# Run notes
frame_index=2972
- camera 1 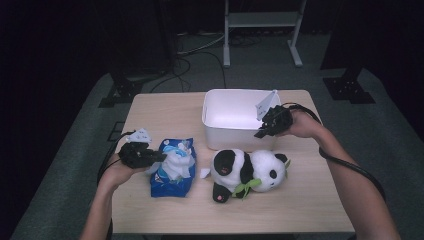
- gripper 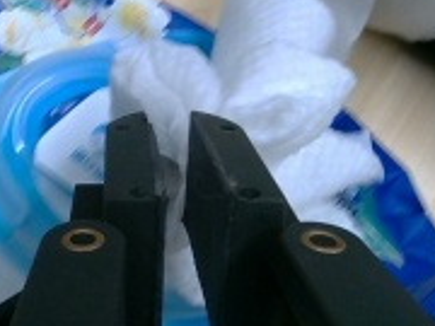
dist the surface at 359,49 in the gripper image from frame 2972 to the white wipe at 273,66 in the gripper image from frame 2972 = 5.7 in
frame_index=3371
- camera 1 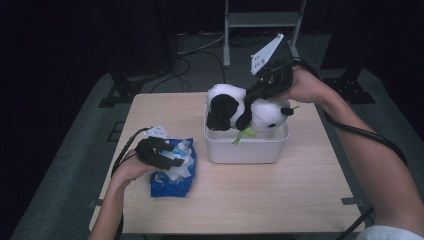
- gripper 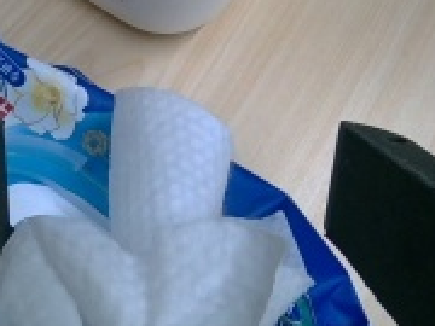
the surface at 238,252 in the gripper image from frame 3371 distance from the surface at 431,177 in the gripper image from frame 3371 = 1.3 in
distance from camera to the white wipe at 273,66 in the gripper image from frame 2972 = 5.3 in
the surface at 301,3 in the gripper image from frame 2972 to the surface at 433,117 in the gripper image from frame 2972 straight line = 4.8 in
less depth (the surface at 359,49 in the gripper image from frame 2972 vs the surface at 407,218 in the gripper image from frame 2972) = The surface at 407,218 in the gripper image from frame 2972
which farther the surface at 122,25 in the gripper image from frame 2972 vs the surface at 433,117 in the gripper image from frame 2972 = The surface at 433,117 in the gripper image from frame 2972
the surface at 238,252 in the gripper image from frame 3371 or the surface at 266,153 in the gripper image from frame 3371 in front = The surface at 238,252 in the gripper image from frame 3371
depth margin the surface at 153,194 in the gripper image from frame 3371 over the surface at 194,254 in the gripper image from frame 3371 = 1.3 in
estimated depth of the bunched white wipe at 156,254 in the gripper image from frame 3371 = 3.8 in
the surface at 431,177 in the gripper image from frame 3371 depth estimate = 3.3 in
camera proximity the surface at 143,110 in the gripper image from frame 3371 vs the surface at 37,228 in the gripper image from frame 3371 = The surface at 37,228 in the gripper image from frame 3371
